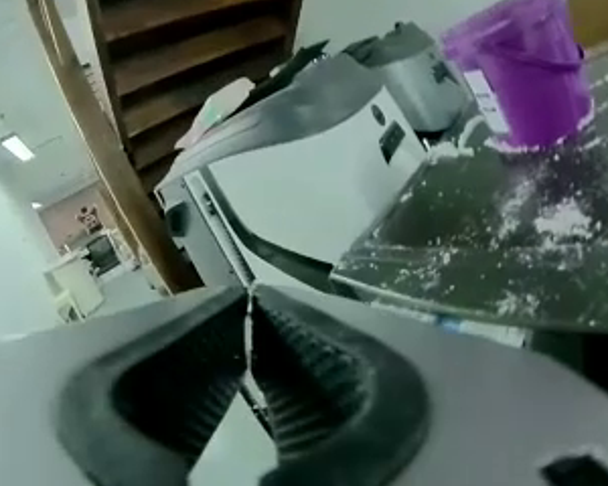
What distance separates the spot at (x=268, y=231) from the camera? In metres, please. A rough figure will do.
I'd say 0.64 m.

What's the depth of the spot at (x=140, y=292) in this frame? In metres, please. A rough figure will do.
The depth is 3.38 m.

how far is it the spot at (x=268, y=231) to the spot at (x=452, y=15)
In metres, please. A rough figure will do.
About 1.30 m, straight-line.

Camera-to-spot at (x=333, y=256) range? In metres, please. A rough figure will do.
The depth is 0.61 m.

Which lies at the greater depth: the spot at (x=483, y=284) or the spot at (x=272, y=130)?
The spot at (x=272, y=130) is further away.

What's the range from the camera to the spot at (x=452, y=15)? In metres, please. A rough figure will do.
1.08 m.

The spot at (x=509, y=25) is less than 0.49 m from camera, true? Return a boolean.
True

